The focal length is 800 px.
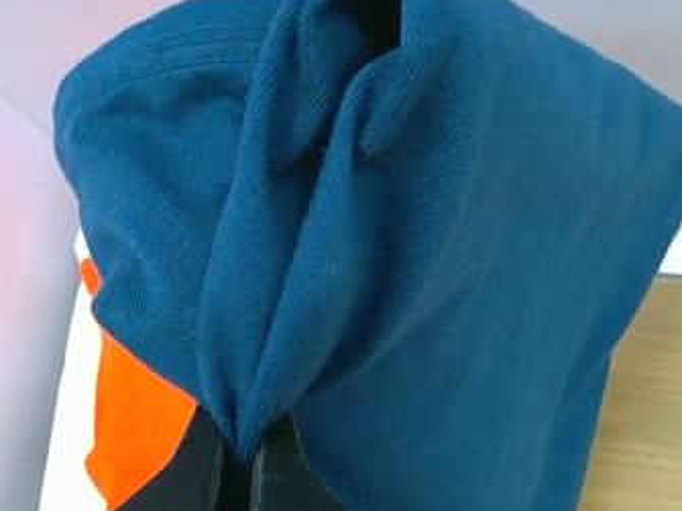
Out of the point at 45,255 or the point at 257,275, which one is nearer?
the point at 257,275

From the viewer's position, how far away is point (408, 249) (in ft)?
0.390

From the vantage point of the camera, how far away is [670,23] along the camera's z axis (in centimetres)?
29.4

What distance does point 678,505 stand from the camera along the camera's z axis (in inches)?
14.59

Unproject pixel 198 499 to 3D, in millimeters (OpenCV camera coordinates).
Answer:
(-17, 29, 92)

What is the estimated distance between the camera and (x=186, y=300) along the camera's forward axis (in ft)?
0.402

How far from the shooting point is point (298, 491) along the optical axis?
0.315 feet

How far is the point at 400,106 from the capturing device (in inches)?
4.38

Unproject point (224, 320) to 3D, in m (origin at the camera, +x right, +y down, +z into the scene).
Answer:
(-0.017, 0.009, 0.113)

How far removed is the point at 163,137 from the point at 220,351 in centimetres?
4.0

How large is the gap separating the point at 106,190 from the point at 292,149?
3.6cm

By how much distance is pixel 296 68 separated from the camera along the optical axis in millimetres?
114

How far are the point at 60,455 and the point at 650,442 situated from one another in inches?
12.50

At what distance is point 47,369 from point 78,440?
0.235ft

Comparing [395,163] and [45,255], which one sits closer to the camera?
[395,163]

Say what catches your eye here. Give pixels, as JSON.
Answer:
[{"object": "navy blue t-shirt", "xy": [440, 247]}]

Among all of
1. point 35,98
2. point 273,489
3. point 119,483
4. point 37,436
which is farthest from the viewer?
point 37,436

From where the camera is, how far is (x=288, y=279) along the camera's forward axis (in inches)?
4.39
